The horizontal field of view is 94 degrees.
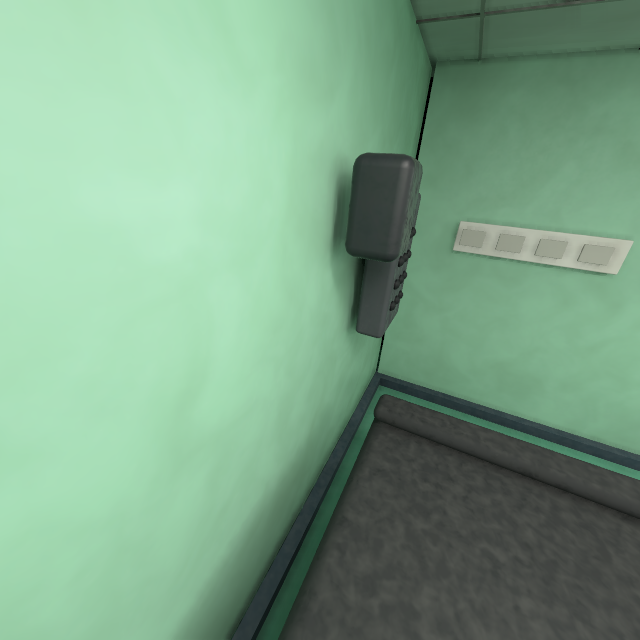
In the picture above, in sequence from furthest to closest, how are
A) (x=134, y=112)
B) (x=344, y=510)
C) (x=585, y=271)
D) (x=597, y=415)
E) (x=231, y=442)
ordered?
(x=597, y=415), (x=585, y=271), (x=344, y=510), (x=231, y=442), (x=134, y=112)

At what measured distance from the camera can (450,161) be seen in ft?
7.95

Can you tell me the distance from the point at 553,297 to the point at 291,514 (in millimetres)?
2619

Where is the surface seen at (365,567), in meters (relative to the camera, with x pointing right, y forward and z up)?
(0.159, 1.034, -0.867)

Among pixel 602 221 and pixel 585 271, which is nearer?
pixel 602 221

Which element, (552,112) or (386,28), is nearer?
(386,28)

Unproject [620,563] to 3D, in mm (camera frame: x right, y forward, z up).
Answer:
(1125, 1106, -912)

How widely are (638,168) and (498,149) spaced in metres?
0.87

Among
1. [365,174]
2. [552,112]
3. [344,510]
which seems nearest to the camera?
[365,174]

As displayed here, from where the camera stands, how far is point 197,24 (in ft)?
1.80

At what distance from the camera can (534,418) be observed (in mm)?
2872

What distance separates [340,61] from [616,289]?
102.54 inches

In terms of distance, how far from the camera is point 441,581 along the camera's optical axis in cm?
101.3

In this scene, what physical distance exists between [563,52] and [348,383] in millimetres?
2708

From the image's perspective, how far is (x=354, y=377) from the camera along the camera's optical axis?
8.485 ft

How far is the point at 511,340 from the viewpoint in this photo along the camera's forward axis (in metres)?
2.71

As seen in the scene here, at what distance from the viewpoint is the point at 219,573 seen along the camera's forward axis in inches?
46.13

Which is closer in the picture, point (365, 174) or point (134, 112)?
point (134, 112)

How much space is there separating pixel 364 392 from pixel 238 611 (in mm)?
2107

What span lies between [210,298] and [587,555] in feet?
5.41

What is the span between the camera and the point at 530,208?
2.31m

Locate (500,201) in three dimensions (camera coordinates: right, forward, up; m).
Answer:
(1.453, 2.377, 0.954)

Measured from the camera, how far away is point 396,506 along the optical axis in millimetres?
1240
